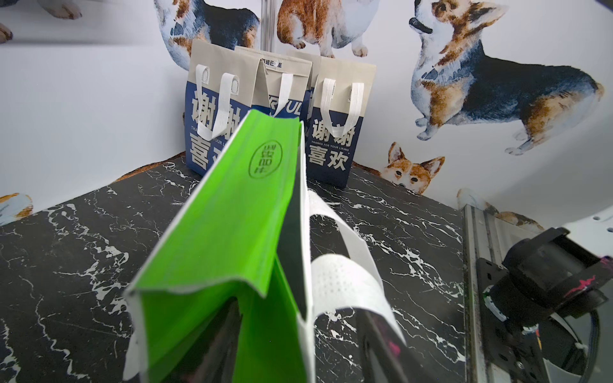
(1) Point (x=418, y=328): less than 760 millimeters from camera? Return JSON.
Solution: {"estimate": true}
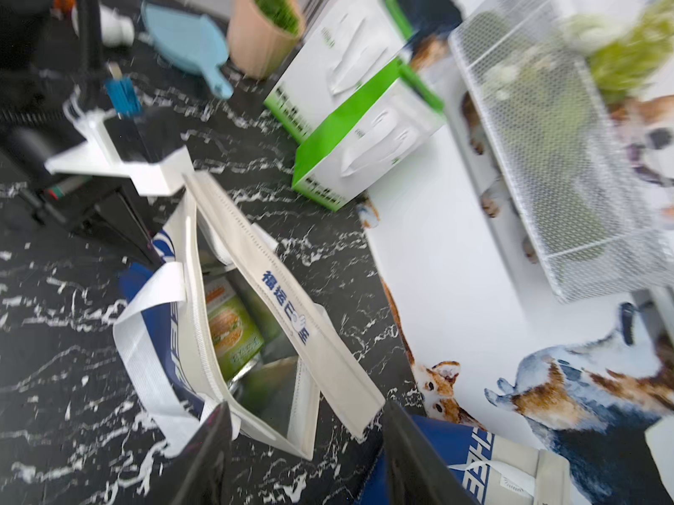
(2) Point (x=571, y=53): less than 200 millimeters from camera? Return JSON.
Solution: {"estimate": false}
